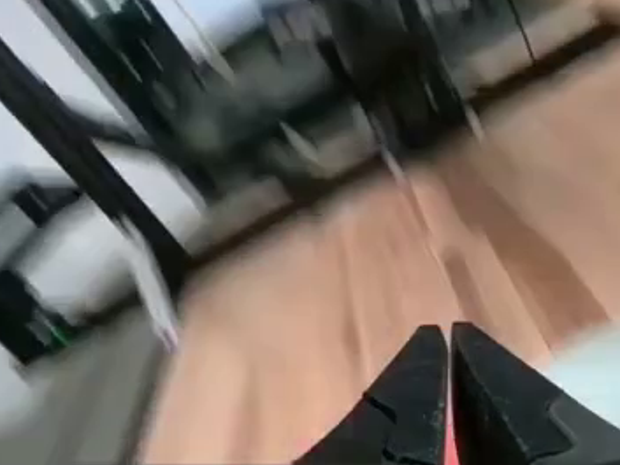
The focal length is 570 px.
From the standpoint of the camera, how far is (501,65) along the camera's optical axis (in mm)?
674

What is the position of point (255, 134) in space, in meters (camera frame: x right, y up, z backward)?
(-0.087, 0.165, -0.989)

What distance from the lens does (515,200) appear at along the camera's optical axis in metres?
0.494

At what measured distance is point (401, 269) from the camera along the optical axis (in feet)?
1.681

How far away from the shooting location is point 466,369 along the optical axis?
3.20 inches

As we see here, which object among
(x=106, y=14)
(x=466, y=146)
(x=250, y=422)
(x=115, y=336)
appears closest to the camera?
(x=250, y=422)

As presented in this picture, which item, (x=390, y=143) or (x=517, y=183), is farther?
(x=390, y=143)

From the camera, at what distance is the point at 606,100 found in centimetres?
53.5

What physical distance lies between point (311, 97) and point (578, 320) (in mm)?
687

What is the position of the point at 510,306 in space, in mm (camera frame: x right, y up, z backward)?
(146, -54, -398)

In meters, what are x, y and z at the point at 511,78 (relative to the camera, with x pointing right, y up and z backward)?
(0.239, 0.183, -0.654)

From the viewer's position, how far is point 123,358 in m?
0.693

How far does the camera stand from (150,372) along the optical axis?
628mm

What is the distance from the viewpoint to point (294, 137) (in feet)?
3.181

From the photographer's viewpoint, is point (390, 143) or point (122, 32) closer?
point (390, 143)

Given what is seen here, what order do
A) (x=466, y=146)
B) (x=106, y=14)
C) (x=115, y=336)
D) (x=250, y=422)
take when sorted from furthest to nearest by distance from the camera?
(x=106, y=14), (x=115, y=336), (x=466, y=146), (x=250, y=422)

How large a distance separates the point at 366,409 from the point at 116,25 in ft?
10.475

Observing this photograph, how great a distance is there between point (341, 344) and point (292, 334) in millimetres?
69

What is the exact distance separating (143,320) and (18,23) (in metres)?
2.684

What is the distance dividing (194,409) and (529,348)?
31.0cm

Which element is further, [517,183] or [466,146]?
[466,146]

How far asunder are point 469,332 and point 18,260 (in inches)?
33.04

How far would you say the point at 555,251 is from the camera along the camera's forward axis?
41.4 cm
